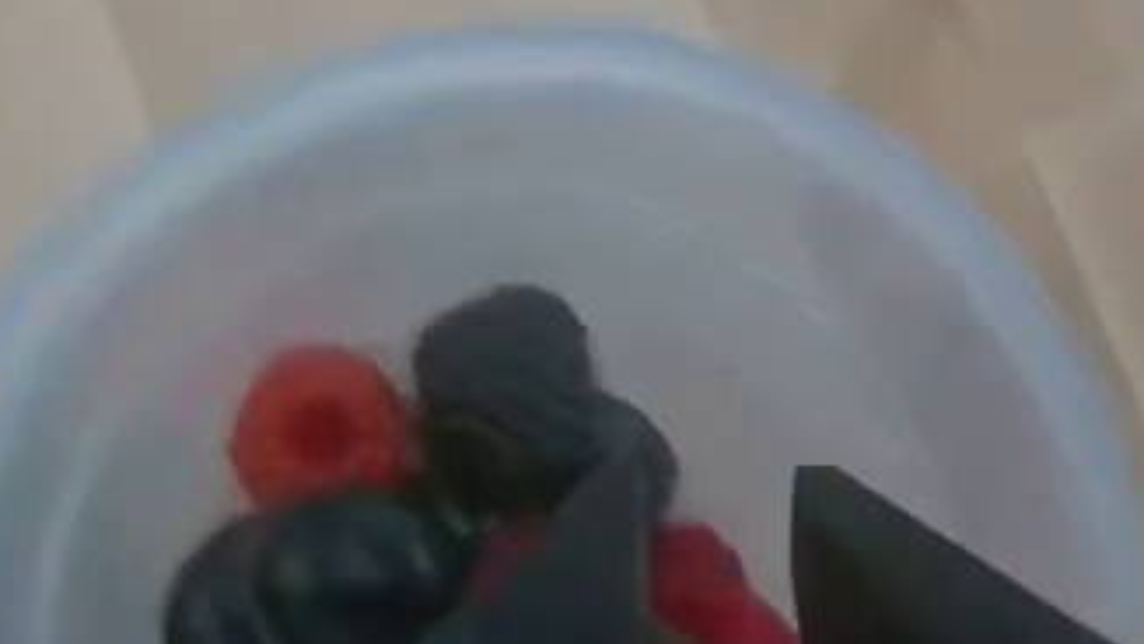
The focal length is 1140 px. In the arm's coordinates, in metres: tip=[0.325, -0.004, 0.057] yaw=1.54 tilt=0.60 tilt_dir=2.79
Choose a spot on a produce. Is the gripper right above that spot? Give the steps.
Produce: at (428, 488)
Going straight down, the gripper lands at: (599, 545)
Offset right in the image: about -0.027 m
Offset up in the image: about 0.006 m
Image right, in the arm's axes = (cos(yaw), sin(yaw)) = (cos(1.54), sin(1.54)) = (0.031, 1.000)
Image up, in the arm's axes = (-sin(yaw), cos(yaw)) = (-1.000, 0.031)
Move = offset right * image right + offset up * image up = -0.027 * (0.031, 1.000) + 0.006 * (-1.000, 0.031) = (-0.007, -0.027) m
Goal = tip + move = (0.325, -0.004) + (-0.007, -0.027) = (0.318, -0.031) m
Distance to move = sqrt((-0.007)^2 + (-0.027)^2) = 0.028 m
Lined up (within 0.02 m)? 0.028 >= 0.02, so no
